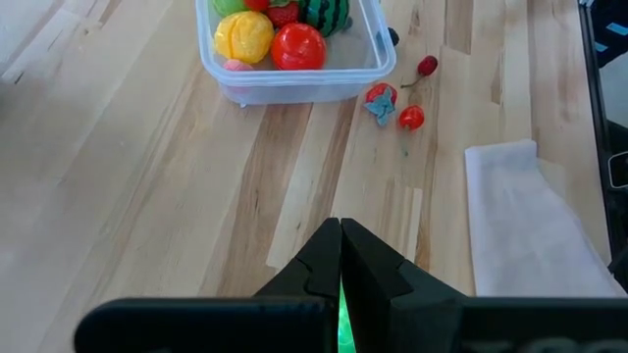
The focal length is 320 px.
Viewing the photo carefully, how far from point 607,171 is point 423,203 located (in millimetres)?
256

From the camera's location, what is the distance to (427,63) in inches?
14.32

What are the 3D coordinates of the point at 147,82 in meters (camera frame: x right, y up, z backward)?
(-0.158, 0.090, -0.294)

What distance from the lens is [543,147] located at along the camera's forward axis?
14.90 inches

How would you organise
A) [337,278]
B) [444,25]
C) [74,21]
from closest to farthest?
[337,278]
[74,21]
[444,25]

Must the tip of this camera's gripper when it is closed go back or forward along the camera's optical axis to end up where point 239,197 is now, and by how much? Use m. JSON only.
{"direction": "forward", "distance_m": 0.166}

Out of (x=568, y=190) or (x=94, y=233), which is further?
(x=568, y=190)

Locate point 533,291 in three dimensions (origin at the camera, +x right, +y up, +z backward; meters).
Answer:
(0.206, -0.107, -0.299)

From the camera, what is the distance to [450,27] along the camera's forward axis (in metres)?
0.418

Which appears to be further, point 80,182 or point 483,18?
point 483,18

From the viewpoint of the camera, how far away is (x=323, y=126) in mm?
320

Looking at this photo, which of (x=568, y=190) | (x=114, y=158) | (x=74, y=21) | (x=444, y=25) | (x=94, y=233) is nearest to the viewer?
(x=94, y=233)

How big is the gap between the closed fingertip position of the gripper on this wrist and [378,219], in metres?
0.195

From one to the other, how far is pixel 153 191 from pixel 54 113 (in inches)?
4.31

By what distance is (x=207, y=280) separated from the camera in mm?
248

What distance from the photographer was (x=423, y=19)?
1.352 ft

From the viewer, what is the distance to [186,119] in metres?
0.290

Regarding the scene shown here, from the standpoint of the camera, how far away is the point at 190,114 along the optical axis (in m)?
0.293

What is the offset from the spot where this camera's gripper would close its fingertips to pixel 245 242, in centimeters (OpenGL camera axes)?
(-6.9, -3.4, -15.5)

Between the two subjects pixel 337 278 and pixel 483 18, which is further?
pixel 483 18

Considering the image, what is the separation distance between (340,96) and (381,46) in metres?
0.059

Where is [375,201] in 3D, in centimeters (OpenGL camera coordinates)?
(5.6, -2.1, -30.4)

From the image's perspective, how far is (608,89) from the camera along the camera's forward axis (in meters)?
0.448

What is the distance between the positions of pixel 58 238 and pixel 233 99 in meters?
0.179

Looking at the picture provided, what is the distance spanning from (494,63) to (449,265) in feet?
0.920

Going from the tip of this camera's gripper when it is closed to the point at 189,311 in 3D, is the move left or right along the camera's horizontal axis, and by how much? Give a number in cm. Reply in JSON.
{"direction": "left", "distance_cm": 2.4}

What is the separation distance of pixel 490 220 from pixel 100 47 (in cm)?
41.6
